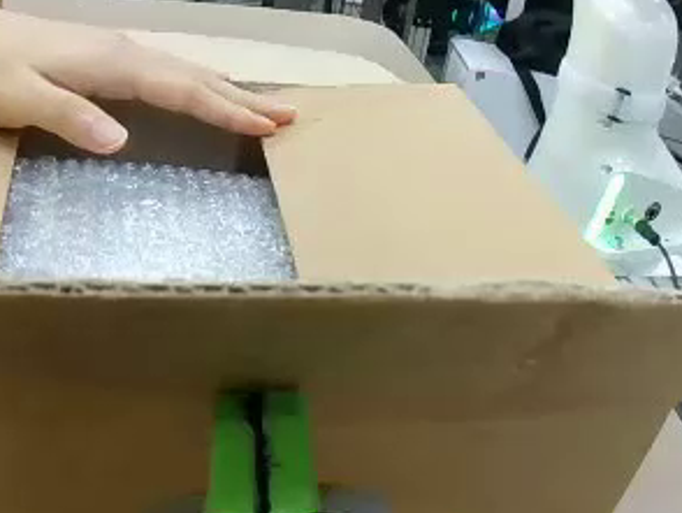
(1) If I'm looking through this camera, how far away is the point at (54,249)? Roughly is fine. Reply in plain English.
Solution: 280 millimetres from the camera.
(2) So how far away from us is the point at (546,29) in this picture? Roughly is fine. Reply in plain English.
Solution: Around 2169 millimetres.
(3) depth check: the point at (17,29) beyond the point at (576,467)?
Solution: Yes
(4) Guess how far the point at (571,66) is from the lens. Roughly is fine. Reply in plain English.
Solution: I'd estimate 801 millimetres.
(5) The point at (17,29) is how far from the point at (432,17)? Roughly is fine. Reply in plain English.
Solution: I'd say 2083 millimetres.
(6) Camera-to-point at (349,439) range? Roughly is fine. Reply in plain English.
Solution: The camera is 231 millimetres from the point at (349,439).
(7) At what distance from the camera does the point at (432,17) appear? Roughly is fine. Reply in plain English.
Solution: Somewhere near 2299 millimetres.
